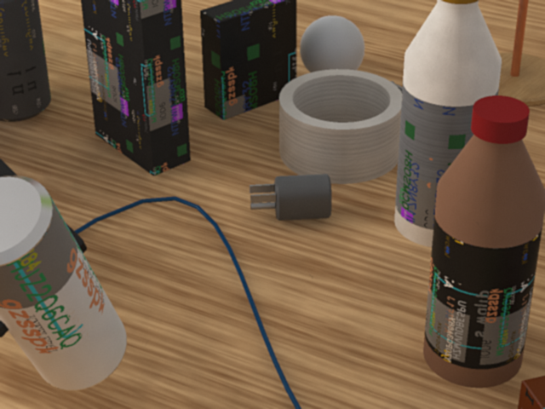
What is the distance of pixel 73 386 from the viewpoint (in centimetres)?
62.5

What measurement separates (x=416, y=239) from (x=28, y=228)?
13.82 inches

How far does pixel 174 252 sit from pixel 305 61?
0.26 metres

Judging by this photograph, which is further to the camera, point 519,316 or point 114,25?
point 114,25

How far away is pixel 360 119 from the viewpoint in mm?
939

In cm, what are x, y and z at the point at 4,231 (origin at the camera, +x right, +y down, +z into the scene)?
(-12.5, 1.2, 53.5)

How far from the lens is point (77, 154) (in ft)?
3.00

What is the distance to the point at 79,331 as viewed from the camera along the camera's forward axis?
591mm

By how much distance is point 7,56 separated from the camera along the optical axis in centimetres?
92.0

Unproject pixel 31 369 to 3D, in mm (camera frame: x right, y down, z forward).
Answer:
(-148, 101, 707)

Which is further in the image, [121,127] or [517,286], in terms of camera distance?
[121,127]

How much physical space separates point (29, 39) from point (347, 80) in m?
0.26

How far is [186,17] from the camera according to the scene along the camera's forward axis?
1126 millimetres

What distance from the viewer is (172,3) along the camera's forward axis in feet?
2.71

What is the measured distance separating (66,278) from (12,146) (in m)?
0.39

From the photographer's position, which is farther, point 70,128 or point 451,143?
point 70,128

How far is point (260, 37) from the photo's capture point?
941 mm

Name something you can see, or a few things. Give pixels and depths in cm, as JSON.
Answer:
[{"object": "bottle", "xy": [484, 250], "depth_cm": 63.3}]
